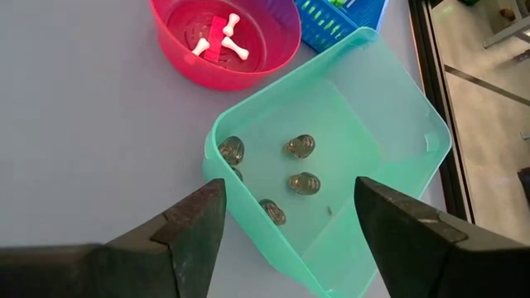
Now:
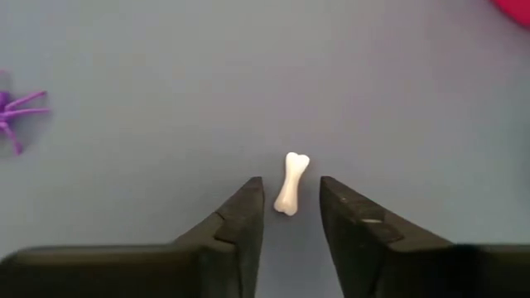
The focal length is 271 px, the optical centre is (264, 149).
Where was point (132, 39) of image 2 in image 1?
out of view
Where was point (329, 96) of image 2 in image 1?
[14, 121]
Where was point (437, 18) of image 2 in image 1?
[128, 72]
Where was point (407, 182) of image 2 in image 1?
[77, 184]
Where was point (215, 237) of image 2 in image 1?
on the gripper
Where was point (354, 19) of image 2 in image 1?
[53, 67]
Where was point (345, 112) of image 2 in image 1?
[28, 134]
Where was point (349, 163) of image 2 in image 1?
[22, 171]
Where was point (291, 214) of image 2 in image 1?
out of view
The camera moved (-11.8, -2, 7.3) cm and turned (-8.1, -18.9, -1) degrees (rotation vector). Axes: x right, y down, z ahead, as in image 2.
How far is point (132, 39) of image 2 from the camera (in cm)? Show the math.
In image 1: out of view, so can't triangulate
Depth: about 11.6 cm
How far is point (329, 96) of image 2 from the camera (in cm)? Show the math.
In image 1: (14, 121)
Lens distortion: small
Without the rotation = (14, 121) rotated by (8.1, 18.9, 1) degrees = (142, 88)
Disparity in x = 142 - 329 = -187 px
Pixels from centre = 142 - 264 = -122 px
Depth = (focal length * move right - pixels from centre * move ahead) / disparity = (271 * (-11.8) - (-122) * 7.3) / (-187) = (-3197.8 - (-890.6)) / (-187) = -2307.2 / (-187) = 12.3 cm
